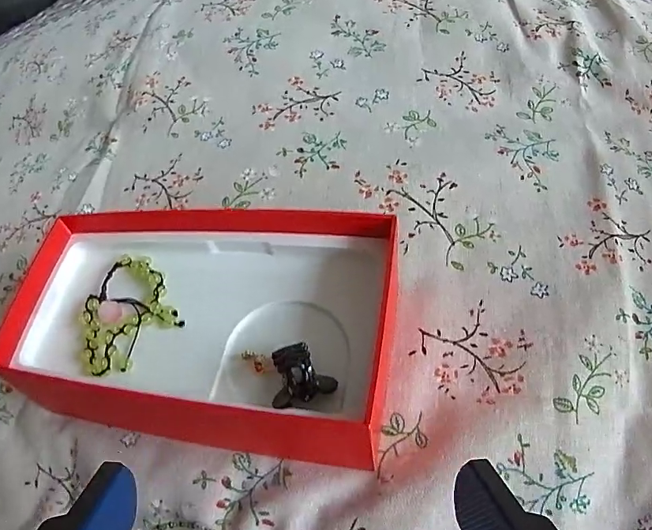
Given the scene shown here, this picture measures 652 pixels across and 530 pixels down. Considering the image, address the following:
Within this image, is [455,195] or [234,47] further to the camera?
[234,47]

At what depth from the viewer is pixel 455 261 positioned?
0.25 m

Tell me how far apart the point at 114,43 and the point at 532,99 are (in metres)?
0.36

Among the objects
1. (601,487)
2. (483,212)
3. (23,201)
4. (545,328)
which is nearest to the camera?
(601,487)

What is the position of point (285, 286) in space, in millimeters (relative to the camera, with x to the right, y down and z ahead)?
(-18, 9, 212)

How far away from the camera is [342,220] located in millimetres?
208

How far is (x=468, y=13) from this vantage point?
0.34 meters

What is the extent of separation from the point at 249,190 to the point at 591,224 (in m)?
0.20

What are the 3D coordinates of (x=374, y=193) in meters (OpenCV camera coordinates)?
(0.028, -0.041, 0.274)

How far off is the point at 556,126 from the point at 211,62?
256mm

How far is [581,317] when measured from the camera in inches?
8.38

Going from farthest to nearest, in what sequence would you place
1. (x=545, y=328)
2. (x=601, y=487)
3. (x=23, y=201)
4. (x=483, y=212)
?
(x=23, y=201)
(x=483, y=212)
(x=545, y=328)
(x=601, y=487)

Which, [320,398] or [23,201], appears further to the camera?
[23,201]

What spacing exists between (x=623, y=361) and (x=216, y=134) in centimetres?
28.5

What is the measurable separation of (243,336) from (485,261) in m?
0.13

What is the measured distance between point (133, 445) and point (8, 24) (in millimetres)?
803

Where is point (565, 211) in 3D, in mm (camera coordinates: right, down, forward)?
(135, -34, 251)

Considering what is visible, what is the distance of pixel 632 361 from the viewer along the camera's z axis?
0.20 metres

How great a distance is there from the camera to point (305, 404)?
0.17 m

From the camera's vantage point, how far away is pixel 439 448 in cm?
18.8

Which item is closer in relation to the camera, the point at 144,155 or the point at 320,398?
the point at 320,398

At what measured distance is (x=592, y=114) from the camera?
0.948 ft

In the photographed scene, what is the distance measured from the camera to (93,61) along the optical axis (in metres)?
0.39
